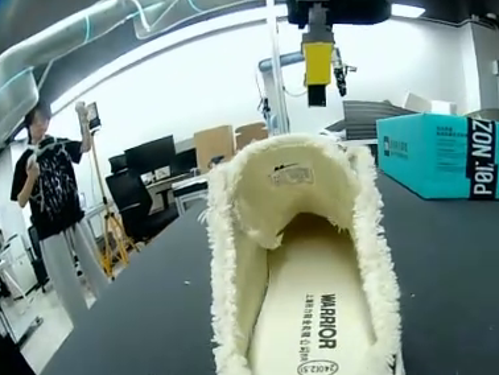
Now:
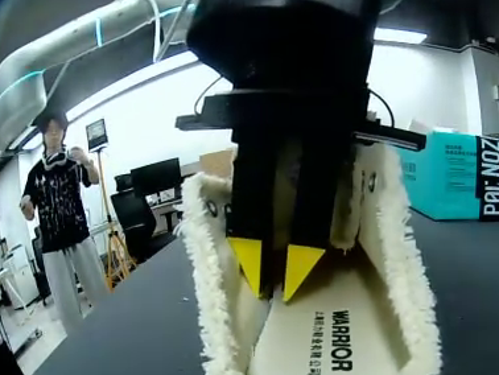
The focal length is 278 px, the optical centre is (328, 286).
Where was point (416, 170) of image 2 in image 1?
[408, 150]
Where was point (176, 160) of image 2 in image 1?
[170, 137]
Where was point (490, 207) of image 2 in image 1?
[480, 187]
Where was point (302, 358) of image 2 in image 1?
[295, 338]
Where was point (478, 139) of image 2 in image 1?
[469, 120]
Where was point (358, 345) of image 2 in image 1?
[341, 325]
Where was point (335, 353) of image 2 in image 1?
[322, 333]
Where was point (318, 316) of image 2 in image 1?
[309, 299]
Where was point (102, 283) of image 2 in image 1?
[99, 264]
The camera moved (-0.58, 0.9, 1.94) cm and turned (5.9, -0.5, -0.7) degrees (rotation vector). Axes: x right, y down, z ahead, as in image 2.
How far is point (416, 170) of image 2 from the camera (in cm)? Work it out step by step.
In image 1: (408, 150)
Lens distortion: too large to triangulate
Depth by eye ≈ 45.3 cm
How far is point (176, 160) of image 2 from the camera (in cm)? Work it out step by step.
In image 1: (170, 137)
Lens distortion: too large to triangulate
Depth by eye ≈ 260.8 cm
